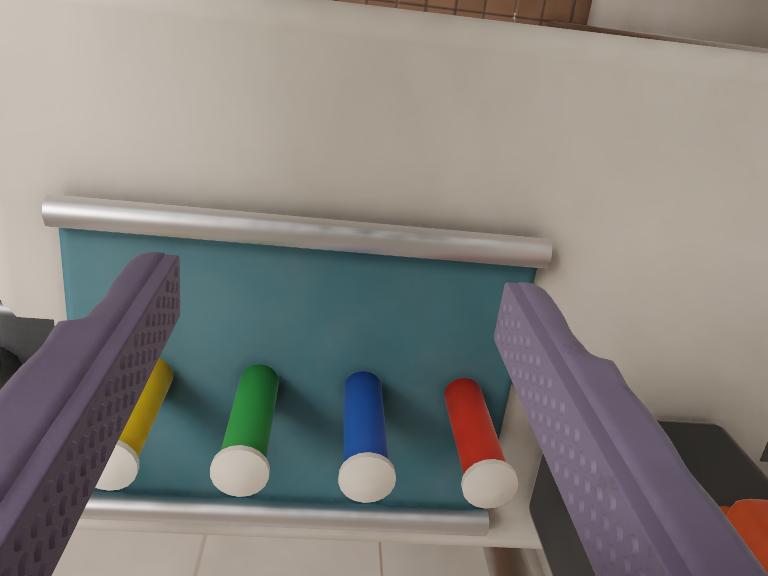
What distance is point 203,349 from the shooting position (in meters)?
0.432

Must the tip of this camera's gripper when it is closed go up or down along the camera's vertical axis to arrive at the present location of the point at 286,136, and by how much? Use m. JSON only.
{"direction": "up", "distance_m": 0.092}

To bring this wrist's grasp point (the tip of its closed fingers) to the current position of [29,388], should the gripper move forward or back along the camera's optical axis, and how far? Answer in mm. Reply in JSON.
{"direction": "back", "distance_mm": 65}

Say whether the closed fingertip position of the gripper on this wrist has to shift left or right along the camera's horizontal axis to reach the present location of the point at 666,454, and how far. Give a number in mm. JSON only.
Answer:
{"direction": "right", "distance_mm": 56}

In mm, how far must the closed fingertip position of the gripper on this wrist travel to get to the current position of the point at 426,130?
247

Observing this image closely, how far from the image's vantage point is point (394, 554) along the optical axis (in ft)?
3.696

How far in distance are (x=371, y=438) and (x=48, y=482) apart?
0.300 m

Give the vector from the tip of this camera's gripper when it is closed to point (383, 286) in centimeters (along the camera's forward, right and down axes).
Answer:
(25.3, 1.0, -0.4)

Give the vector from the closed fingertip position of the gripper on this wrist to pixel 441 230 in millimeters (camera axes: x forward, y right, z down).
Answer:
(233, 45, -38)

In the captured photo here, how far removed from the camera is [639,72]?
1.264 ft

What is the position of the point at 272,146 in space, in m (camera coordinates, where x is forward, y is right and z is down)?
(0.391, -0.066, -0.084)

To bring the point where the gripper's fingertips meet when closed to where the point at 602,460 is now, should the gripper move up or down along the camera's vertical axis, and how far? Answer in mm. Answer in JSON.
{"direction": "down", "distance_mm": 25}

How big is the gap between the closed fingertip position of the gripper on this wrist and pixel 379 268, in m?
0.248

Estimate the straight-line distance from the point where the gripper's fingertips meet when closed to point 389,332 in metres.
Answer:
0.269

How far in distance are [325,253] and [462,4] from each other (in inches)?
33.39

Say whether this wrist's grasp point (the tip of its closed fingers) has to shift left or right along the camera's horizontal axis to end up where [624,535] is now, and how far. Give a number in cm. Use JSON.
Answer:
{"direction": "right", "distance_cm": 4.6}

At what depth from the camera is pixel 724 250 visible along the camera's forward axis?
0.435m

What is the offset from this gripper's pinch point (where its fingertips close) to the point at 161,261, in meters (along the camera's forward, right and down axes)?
(-0.013, -0.042, -0.009)

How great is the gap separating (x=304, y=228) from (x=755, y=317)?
0.318 metres

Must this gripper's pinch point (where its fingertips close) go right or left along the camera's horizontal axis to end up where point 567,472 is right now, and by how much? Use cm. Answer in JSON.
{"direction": "right", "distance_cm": 4.3}
